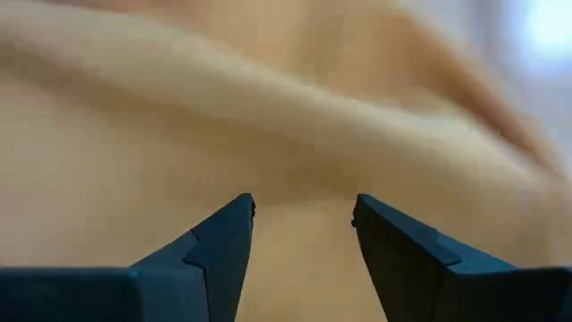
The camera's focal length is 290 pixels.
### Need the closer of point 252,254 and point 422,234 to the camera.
Point 422,234.

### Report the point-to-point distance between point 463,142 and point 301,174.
10.0 cm.

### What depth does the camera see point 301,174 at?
17.3 cm.

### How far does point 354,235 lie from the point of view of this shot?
16.6 cm.

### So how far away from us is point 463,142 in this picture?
17.5 cm.

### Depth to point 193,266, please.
5.7 cm.

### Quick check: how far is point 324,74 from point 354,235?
10.1 cm.

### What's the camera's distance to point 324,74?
18.5 cm.

